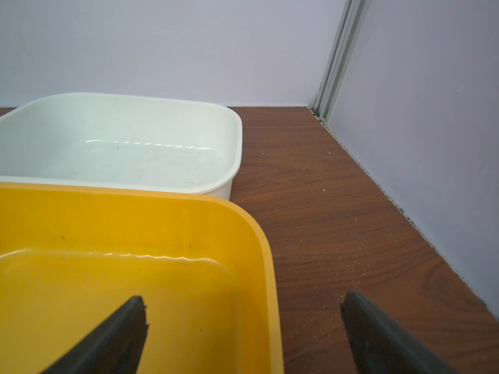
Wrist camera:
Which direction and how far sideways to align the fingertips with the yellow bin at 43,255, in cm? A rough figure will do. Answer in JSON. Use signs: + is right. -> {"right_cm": -17}
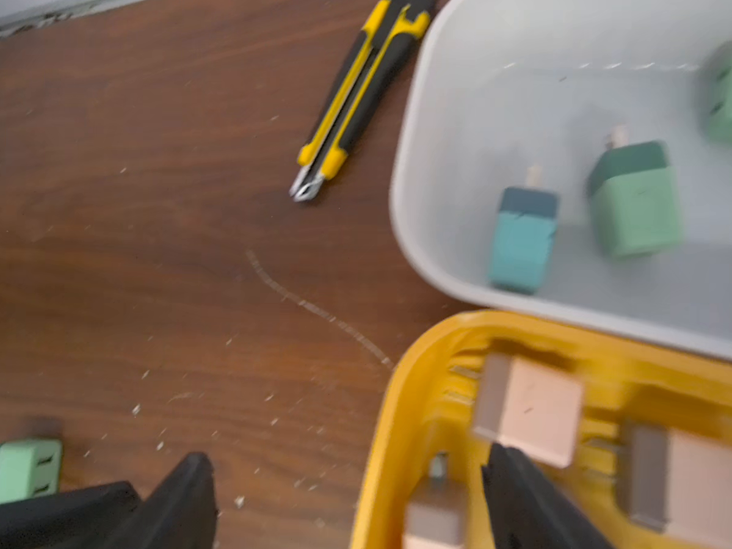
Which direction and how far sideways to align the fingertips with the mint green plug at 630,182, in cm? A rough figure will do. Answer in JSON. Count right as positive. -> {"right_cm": 13}
